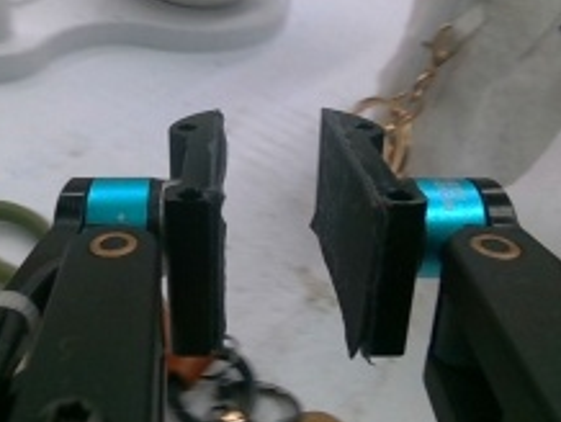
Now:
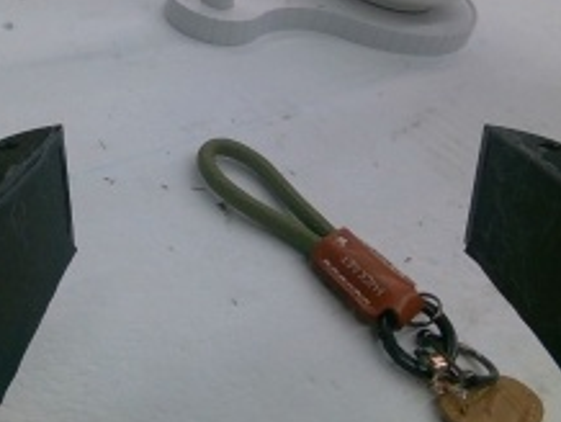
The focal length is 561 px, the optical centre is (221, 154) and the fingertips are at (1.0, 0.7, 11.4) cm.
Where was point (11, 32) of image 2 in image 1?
out of view
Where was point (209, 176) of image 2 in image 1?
out of view
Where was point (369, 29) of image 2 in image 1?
[173, 33]
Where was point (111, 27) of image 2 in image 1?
out of view
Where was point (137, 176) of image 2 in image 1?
out of view
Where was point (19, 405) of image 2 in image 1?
out of view
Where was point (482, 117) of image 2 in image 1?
[298, 105]
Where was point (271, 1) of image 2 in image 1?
[60, 22]
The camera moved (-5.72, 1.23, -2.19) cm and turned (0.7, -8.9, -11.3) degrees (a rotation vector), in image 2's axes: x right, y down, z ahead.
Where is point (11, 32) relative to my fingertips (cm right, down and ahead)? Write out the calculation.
In image 1: out of view, so can't triangulate
Depth ≈ 28.4 cm
Right of the camera = (x - centre x) · depth / focal length = (11 - 221) · 28.4 / 561 = -10.6 cm
Down from the camera = (y - centre y) · depth / focal length = (32 - 154) · 28.4 / 561 = -6.2 cm
From the fingertips = (right, down, depth) - fingertips = (-10.6, -6.2, 28.4) - (1.0, 0.7, 11.4) = (-11.6, -6.9, 17.0) cm
Between the fingers? no
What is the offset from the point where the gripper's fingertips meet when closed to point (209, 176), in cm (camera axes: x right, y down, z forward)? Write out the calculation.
In image 1: out of view, so can't triangulate
Depth ≈ 22.5 cm
Right of the camera = (x - centre x) · depth / focal length = (209 - 221) · 22.5 / 561 = -0.5 cm
Down from the camera = (y - centre y) · depth / focal length = (176 - 154) · 22.5 / 561 = 0.9 cm
From the fingertips = (right, down, depth) - fingertips = (-0.5, 0.9, 22.5) - (1.0, 0.7, 11.4) = (-1.5, 0.2, 11.1) cm
Between the fingers? no
